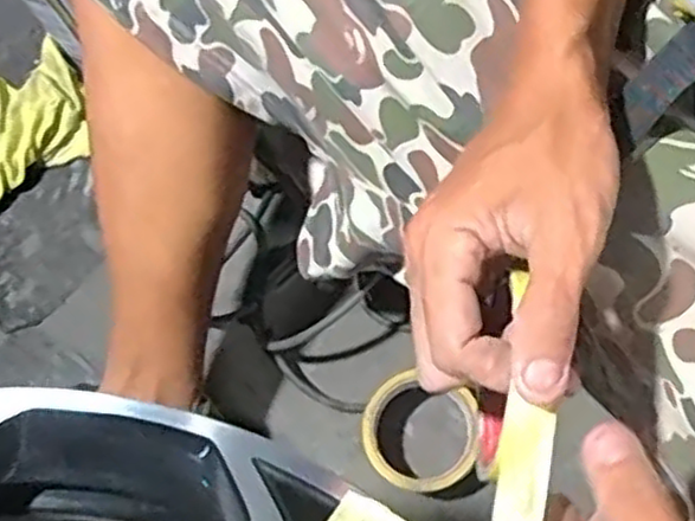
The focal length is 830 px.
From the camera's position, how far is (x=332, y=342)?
0.726m

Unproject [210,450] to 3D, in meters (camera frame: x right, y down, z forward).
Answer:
(-0.055, 0.077, 0.344)

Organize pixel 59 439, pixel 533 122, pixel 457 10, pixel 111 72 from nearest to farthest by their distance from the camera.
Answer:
pixel 533 122 < pixel 59 439 < pixel 457 10 < pixel 111 72

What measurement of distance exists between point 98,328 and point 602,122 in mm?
574

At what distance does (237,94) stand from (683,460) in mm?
335

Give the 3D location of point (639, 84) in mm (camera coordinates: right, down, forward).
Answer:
(125, -75, 343)

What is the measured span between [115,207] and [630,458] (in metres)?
0.393

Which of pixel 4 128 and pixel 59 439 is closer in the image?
pixel 59 439

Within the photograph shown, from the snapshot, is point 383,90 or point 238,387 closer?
point 383,90

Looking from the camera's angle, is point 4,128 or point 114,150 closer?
point 114,150

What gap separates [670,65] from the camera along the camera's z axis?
0.334 metres

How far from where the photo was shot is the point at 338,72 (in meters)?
0.427

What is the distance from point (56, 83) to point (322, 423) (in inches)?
16.62

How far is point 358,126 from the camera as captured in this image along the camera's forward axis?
454 millimetres

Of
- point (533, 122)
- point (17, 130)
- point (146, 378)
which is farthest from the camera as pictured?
point (17, 130)

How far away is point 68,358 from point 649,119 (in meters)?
0.582

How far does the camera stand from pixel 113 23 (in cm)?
49.5

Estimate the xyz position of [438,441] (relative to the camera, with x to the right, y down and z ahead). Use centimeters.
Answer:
(7.6, 15.0, 68.3)

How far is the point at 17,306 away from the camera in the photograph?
78.4 centimetres

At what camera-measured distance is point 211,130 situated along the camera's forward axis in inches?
20.89

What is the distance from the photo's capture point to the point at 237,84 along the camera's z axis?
517mm

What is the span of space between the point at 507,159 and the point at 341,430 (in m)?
0.441

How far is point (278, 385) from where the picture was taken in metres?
0.742
